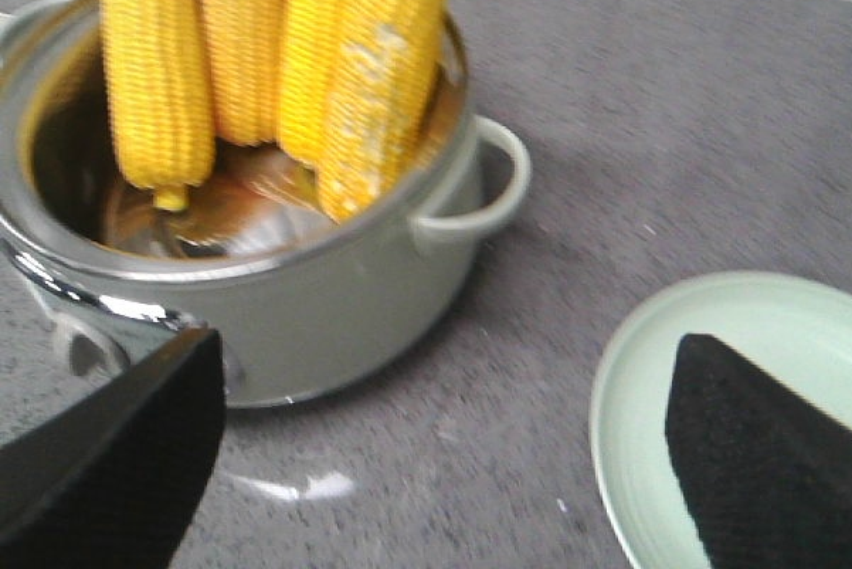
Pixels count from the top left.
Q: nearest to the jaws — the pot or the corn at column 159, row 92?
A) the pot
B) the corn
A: A
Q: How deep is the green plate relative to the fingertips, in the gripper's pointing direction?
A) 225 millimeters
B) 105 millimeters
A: A
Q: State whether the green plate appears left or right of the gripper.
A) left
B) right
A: B
